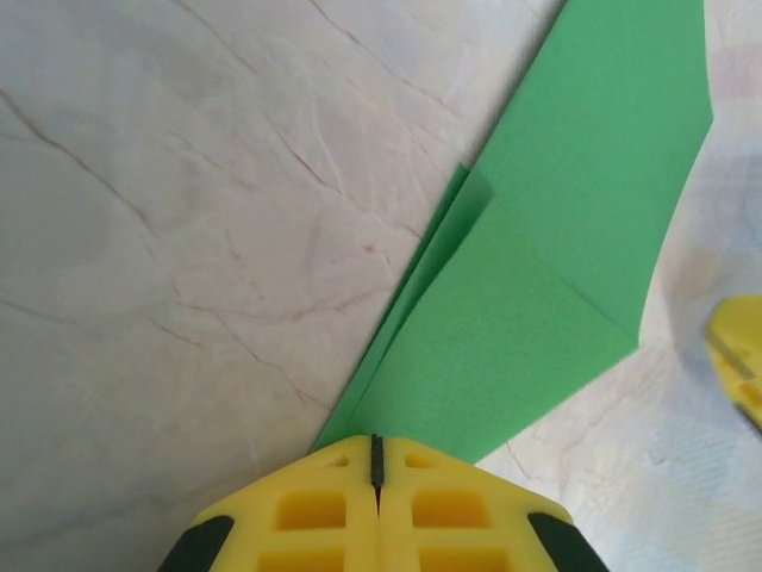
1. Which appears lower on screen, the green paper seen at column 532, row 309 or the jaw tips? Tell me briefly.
The jaw tips are lower in the camera image.
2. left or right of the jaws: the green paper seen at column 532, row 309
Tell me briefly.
Confirmed: right.
